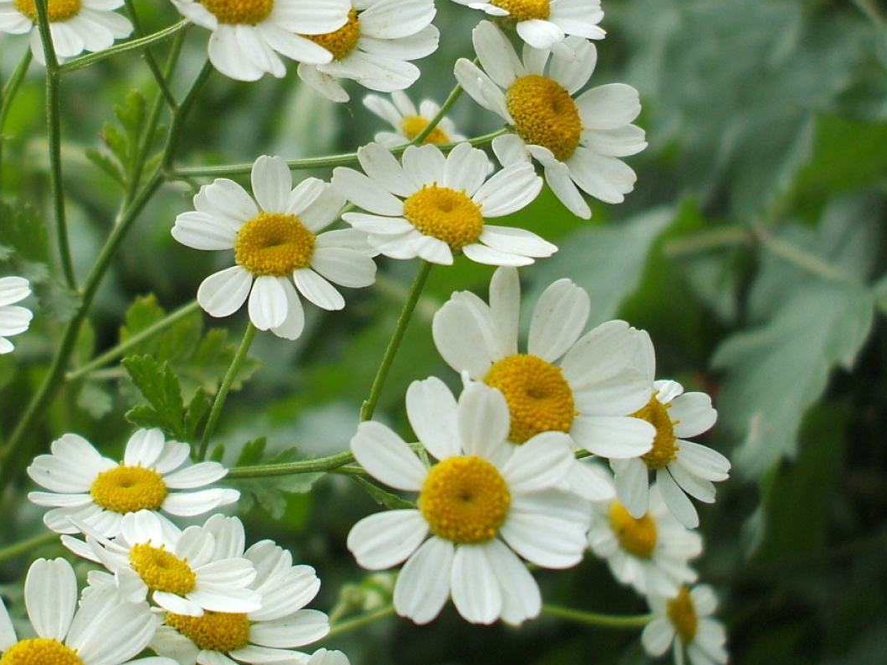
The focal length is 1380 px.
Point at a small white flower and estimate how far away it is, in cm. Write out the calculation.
Position in the image: (467, 508)
Opposite edges: (413, 385), (520, 621)
Span in the image = sqrt((520 - 413)**2 + (621 - 385)**2) = 259 px
Actual span ~ 2.1 cm
Distance = focal length * actual span / span in the image = 1380 * 2.1 / 259 = 11.2 cm
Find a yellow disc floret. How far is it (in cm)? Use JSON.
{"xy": [464, 500], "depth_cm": 11.2}
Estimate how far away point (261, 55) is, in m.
0.116
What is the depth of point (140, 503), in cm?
12.3
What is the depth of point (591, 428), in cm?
11.6
